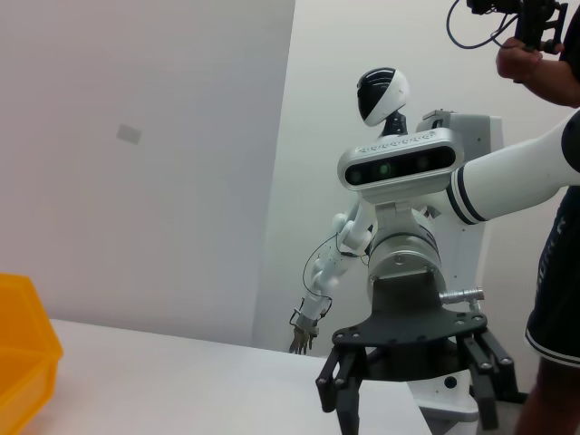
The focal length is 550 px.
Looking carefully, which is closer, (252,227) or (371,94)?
(252,227)

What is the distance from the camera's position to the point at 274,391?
589 millimetres

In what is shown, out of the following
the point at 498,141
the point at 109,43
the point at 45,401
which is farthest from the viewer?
the point at 498,141

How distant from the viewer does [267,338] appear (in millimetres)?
2622

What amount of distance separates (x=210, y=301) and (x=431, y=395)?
145.1 cm

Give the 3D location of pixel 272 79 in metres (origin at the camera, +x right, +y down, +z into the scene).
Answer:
(-0.016, -0.194, 0.758)

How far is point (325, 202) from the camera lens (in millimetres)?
2568

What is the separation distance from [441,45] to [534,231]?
99.2 centimetres

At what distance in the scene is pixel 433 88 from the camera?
251.0 cm

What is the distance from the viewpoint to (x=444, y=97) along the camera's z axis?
251.3 cm

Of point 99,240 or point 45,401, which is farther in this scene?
point 99,240

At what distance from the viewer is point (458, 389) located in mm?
1984

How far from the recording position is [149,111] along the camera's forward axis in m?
0.758

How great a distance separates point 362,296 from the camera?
260.3 cm

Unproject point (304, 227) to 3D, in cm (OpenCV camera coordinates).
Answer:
(9.9, 3.1, 258.0)

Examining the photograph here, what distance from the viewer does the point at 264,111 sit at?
29.95 inches

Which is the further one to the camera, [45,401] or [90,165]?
[90,165]

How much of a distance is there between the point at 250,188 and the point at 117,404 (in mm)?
349

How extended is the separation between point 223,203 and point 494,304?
2.291 meters

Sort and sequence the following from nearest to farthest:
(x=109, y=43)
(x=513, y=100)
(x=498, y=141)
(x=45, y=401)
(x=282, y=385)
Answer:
1. (x=45, y=401)
2. (x=282, y=385)
3. (x=109, y=43)
4. (x=498, y=141)
5. (x=513, y=100)

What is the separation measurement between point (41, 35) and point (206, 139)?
0.260m

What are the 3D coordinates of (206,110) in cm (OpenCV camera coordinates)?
(-10.6, -15.1, 75.9)

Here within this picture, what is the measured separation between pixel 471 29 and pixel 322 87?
703 mm
